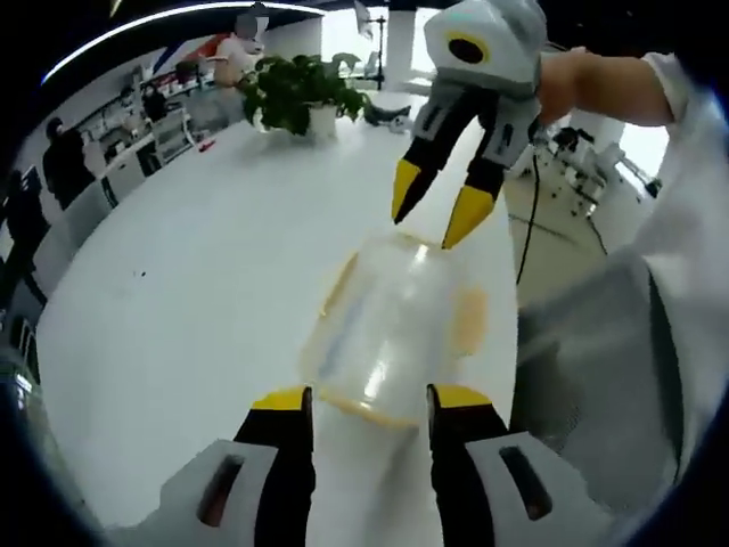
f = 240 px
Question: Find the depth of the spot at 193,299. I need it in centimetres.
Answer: It's 28 centimetres away.

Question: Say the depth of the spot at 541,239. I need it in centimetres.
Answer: Roughly 159 centimetres.

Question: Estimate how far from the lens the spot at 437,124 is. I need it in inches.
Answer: Approximately 6 inches.

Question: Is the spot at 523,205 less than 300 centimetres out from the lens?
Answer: yes

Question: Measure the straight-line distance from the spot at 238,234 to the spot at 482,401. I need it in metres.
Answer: ~0.41 metres

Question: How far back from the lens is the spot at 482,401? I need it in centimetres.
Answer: Around 8 centimetres.

